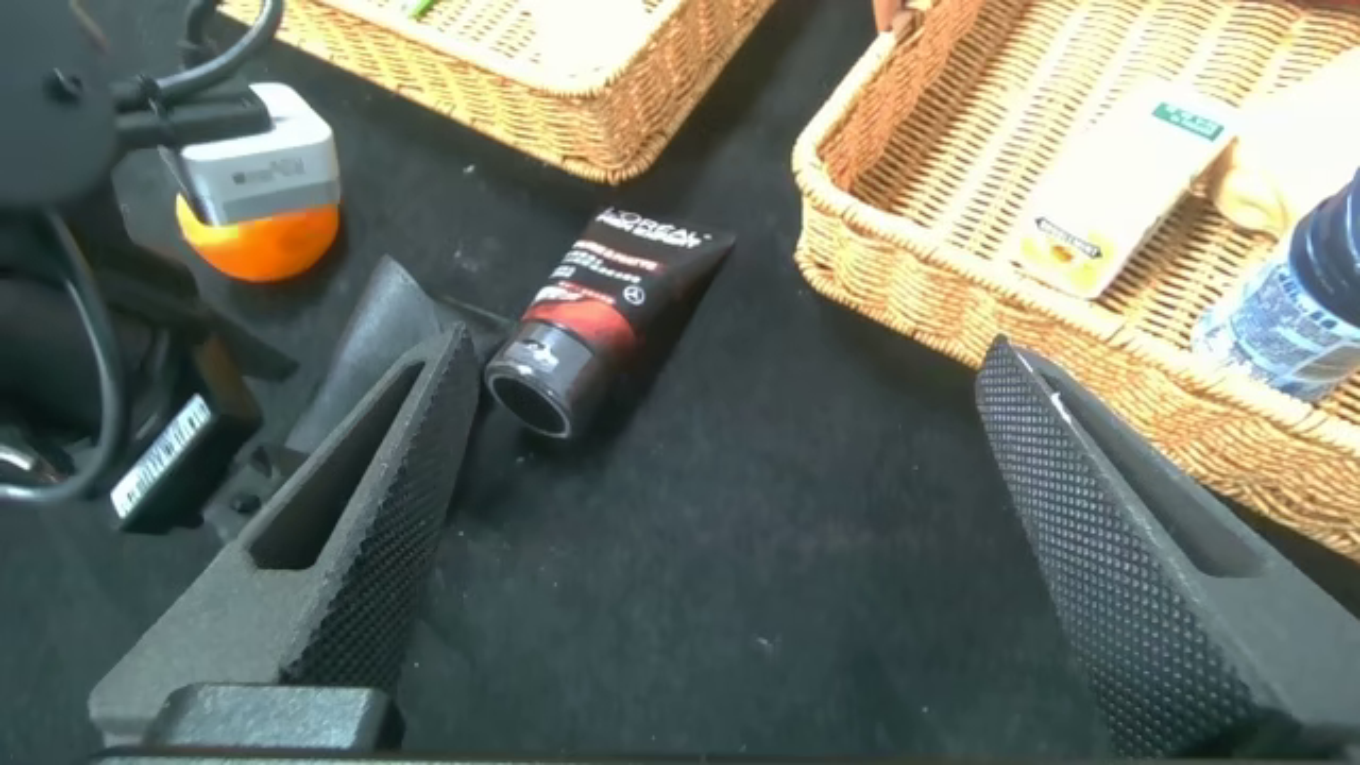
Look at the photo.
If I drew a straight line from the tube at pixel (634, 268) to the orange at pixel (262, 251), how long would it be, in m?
0.197 m
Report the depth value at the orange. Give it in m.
0.351 m
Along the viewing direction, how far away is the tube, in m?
0.314 m
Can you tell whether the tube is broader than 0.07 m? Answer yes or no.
no
